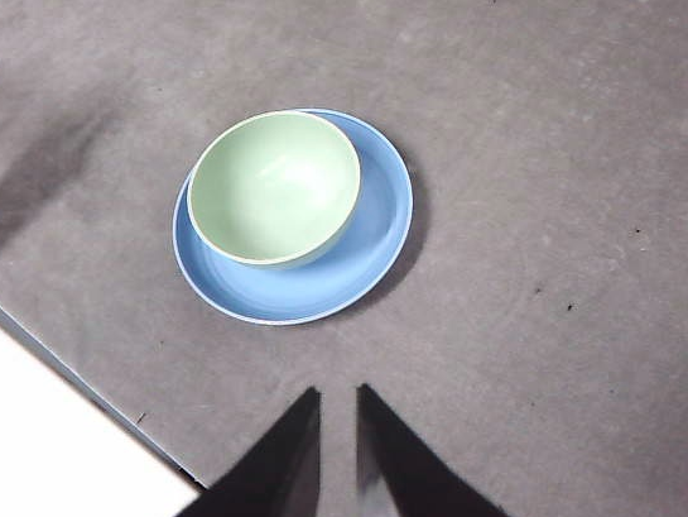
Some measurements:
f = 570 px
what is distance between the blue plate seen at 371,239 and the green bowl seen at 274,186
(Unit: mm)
Estimated: 100 mm.
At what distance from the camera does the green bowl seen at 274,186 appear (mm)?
About 493 mm.
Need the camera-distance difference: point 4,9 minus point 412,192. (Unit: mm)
My estimate is 219 mm.
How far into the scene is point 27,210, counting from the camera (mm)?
Depth: 542 mm.
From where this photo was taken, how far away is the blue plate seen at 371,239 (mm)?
Approximately 462 mm.
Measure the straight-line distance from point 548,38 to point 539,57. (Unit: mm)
Just about 23 mm.
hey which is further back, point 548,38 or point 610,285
Looks like point 548,38.
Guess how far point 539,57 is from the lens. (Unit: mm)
Maybe 517 mm.
